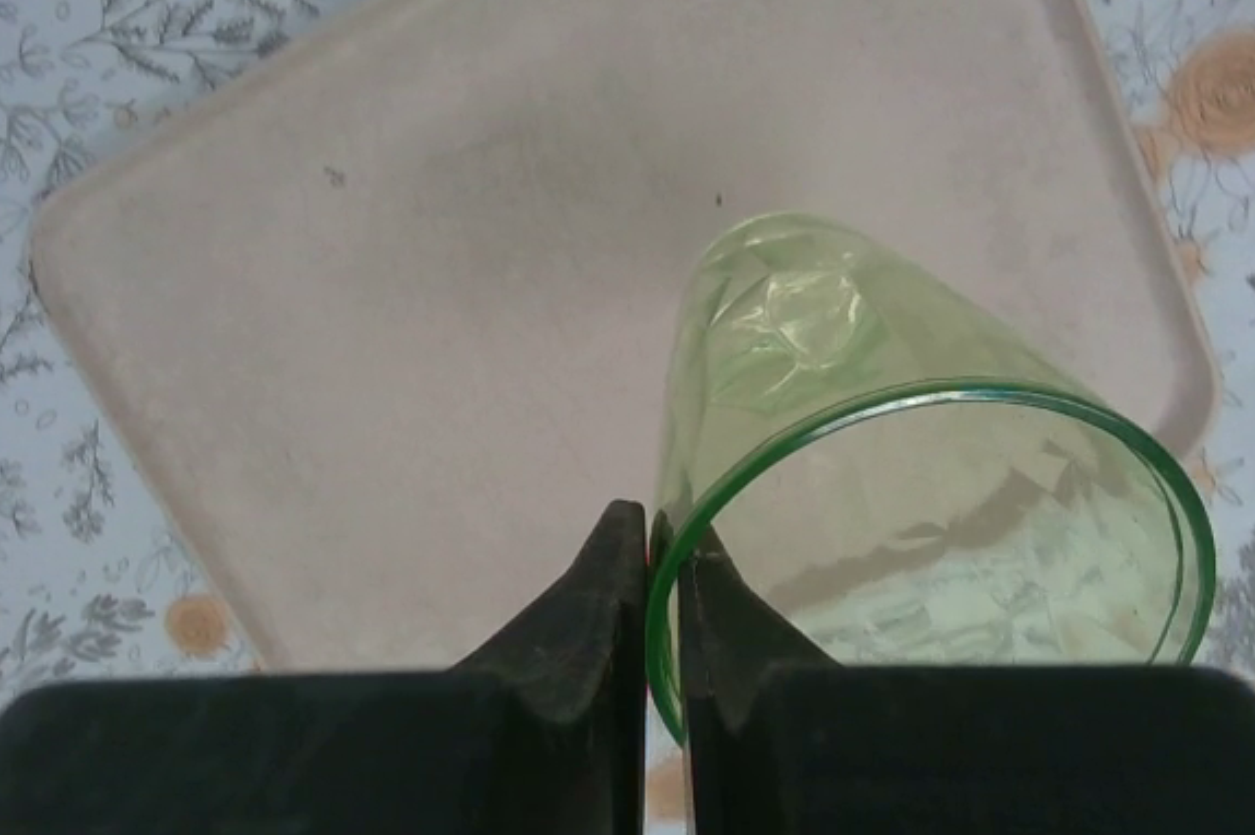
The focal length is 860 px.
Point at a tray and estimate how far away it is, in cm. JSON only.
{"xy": [364, 307], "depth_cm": 32.6}
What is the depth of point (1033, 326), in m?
0.302
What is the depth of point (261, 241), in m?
0.324
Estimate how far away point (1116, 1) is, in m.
0.278
